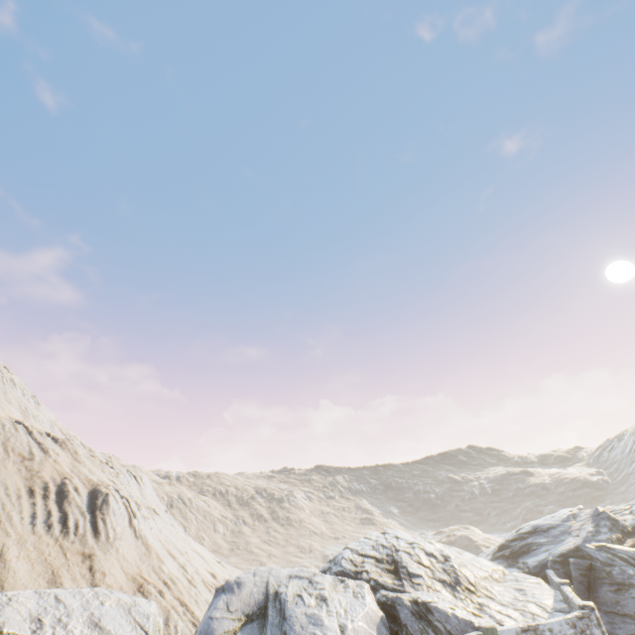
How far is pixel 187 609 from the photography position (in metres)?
28.4

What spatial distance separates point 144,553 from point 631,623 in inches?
1574

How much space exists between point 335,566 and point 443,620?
9354 millimetres

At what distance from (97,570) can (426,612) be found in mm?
27540

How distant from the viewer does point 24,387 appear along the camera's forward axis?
198ft

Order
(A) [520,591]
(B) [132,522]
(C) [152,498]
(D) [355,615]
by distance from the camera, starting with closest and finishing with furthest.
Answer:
(D) [355,615] → (A) [520,591] → (B) [132,522] → (C) [152,498]

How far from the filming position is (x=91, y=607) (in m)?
12.4

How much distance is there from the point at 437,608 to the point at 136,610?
49.2ft

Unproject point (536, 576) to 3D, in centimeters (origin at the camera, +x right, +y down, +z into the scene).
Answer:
(1841, 2183, 2672)

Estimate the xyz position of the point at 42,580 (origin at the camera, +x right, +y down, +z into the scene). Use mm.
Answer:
(-21097, 20185, 24328)

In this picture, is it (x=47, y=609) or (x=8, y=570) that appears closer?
(x=47, y=609)

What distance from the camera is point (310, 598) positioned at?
17.0 meters

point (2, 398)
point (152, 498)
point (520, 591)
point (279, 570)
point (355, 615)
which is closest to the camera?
point (355, 615)

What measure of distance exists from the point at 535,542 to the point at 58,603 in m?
37.9

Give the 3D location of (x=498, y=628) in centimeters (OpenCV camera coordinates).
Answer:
(853, 1466, 1496)

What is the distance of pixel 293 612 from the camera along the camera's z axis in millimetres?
16000

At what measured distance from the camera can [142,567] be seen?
30500mm

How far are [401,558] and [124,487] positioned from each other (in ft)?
123

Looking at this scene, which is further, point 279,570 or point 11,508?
point 11,508

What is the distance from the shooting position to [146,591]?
2761 centimetres

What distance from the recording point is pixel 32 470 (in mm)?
35312

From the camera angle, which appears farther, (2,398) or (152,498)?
(152,498)

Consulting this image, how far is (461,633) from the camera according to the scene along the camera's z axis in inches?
632
